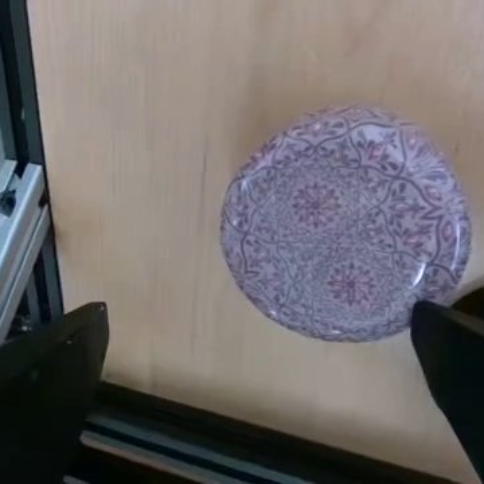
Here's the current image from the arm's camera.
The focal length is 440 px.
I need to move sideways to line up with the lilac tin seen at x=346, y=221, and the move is 2.1cm right.
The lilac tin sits 10.3cm from the camera.
